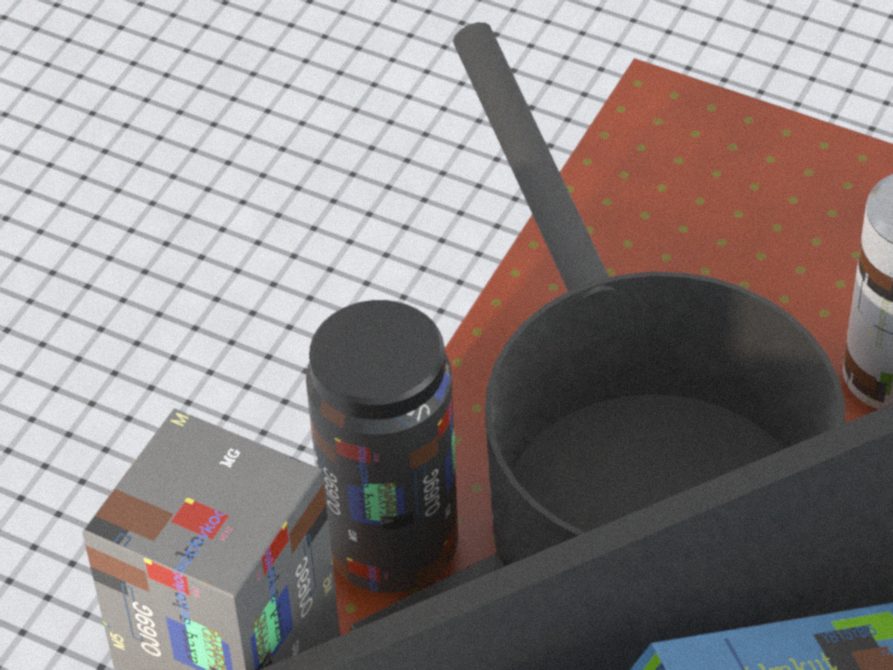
The distance between the lens and the jar at 384,444 is 4 feet.
The depth of the spot at pixel 656,10 is 9 feet.
Of the spot at pixel 597,427 and the spot at pixel 273,373, the more distant from the viewpoint is the spot at pixel 273,373.
Of the spot at pixel 88,453 and the spot at pixel 192,453, nearest the camera position is the spot at pixel 192,453.
The spot at pixel 589,63 lies at roughly 8 feet from the camera.
From the look of it, the spot at pixel 501,462 is 4 feet from the camera.
The 3D distance between the spot at pixel 192,453 and the spot at pixel 597,427 comes to 1 foot.
